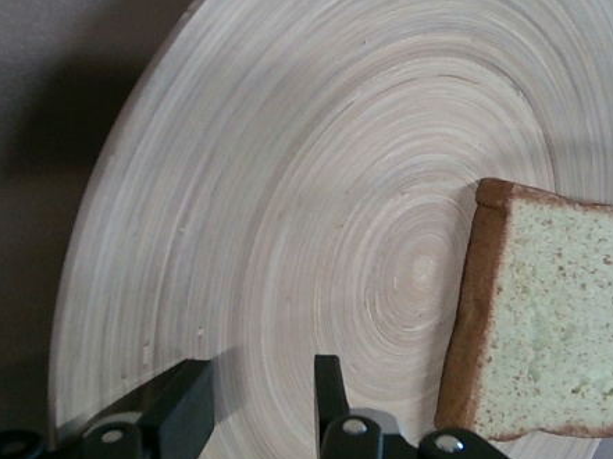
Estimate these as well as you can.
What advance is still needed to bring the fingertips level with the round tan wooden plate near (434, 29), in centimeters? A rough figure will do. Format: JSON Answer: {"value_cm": 3}
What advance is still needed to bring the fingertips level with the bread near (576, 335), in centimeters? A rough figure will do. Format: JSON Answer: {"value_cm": 7}
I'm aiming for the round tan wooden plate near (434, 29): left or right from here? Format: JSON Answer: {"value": "right"}
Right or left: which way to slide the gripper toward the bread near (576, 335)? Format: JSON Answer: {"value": "right"}
